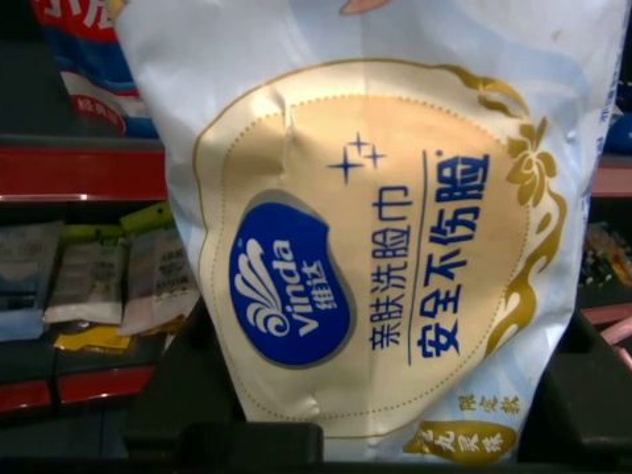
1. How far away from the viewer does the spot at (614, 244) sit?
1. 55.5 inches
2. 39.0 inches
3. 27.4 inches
2
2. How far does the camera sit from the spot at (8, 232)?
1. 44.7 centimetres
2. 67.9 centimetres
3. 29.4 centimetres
2
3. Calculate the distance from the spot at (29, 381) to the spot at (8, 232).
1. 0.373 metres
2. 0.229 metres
2
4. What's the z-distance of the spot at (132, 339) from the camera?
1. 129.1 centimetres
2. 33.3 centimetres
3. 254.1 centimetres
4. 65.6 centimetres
4
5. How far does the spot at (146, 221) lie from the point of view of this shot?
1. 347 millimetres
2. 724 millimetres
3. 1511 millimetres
2
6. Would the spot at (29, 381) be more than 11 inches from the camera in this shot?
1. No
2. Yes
2
